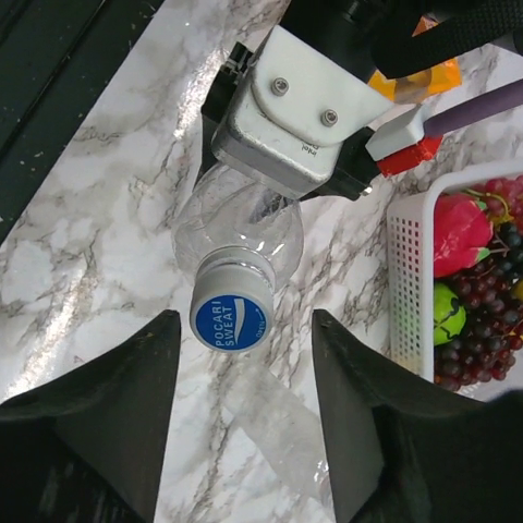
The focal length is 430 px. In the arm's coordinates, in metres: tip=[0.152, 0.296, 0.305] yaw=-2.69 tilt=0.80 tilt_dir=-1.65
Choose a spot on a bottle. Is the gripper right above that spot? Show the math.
Bottle: at (235, 231)
Where the gripper would land: (244, 320)
Offset right in the image: about 0.012 m (measured parallel to the ground, though from here the point appears left of the landing spot)
Offset up in the image: about 0.027 m
Image right, in the arm's axes = (cos(yaw), sin(yaw)) = (cos(-2.69), sin(-2.69)) = (-0.900, -0.436)
Image up, in the arm's axes = (-sin(yaw), cos(yaw)) = (0.436, -0.900)
Move = offset right * image right + offset up * image up = 0.012 * (-0.900, -0.436) + 0.027 * (0.436, -0.900) = (0.001, -0.030) m
New position = tip + move = (0.152, 0.296) + (0.001, -0.030) = (0.153, 0.266) m
Distance to move = sqrt(0.001^2 + (-0.030)^2) = 0.030 m
Lined up (within 0.02 m)? 0.030 >= 0.02, so no
